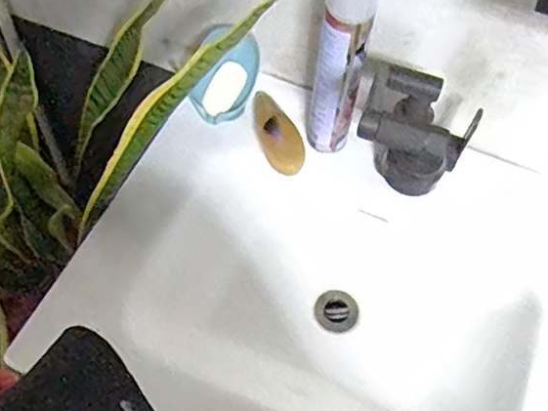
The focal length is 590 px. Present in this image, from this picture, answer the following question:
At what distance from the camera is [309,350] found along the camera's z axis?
0.78 metres

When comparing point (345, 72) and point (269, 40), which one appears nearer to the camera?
point (345, 72)

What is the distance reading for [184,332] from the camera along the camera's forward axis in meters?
0.70

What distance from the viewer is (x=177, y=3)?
0.78m

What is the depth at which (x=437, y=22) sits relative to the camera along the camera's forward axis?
0.65 metres

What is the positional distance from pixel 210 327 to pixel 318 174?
9.38 inches

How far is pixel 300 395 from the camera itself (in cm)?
72.0

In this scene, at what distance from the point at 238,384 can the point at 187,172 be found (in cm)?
26.6

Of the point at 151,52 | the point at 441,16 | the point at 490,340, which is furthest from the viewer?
the point at 151,52

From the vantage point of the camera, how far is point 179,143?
76.1 cm

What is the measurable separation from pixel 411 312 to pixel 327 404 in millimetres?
161

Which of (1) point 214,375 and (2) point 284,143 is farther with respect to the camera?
(2) point 284,143

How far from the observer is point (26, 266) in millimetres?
806

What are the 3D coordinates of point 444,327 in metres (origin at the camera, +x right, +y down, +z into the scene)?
(0.219, 0.157, 0.761)

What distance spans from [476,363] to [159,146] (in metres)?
0.48

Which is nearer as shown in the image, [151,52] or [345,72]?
[345,72]

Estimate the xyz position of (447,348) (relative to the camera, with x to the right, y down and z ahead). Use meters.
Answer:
(0.221, 0.181, 0.753)

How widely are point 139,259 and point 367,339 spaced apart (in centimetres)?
31.5

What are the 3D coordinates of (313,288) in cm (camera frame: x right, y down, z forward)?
(5.3, 11.2, 80.0)

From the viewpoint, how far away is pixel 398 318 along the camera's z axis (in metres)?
0.78

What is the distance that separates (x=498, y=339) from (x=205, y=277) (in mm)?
370

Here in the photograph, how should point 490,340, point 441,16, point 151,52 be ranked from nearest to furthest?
point 441,16 < point 490,340 < point 151,52

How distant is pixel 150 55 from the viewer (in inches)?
33.13
